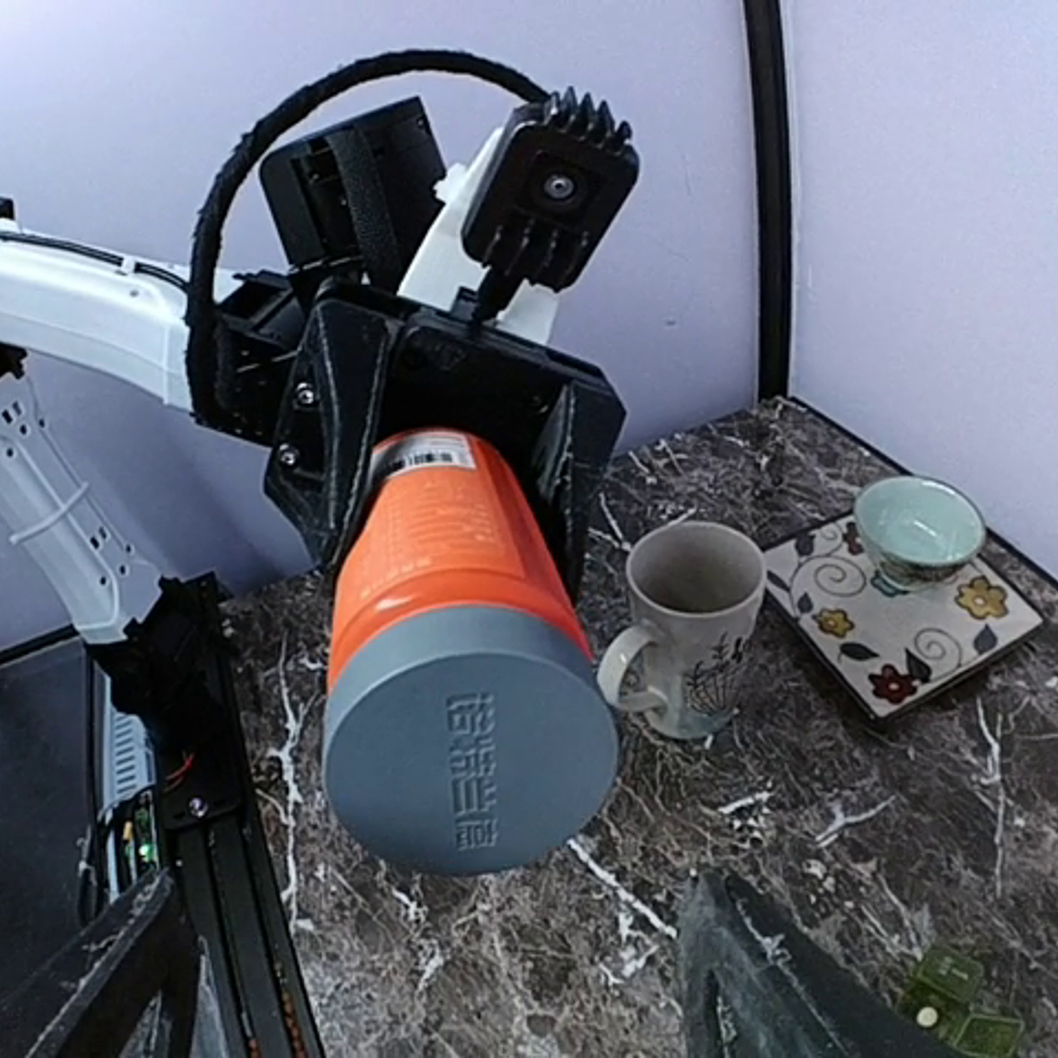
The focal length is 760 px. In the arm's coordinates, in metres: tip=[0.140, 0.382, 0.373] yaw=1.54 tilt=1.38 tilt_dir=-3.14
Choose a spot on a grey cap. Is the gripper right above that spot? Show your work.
Grey cap: pixel (468, 721)
Where the gripper would land: below the picture
Gap right in the picture ≈ 0.005 m
Gap up in the picture ≈ 0.032 m
Picture right, in the arm's axes = (cos(yaw), sin(yaw)) = (cos(1.54), sin(1.54)) = (0.031, 1.000)
Picture up, in the arm's axes = (-sin(yaw), cos(yaw)) = (-1.000, 0.031)
Move = gap right × picture right + gap up × picture up = 0.005 × (0.031, 1.000) + 0.032 × (-1.000, 0.031) = (-0.032, 0.006) m
Target = tip + move = (0.140, 0.382) + (-0.032, 0.006) = (0.108, 0.388) m
Length of the move = √((-0.032)² + 0.006²) = 0.033 m
Lined up (within 0.02 m)? 0.033 ≥ 0.02, so no
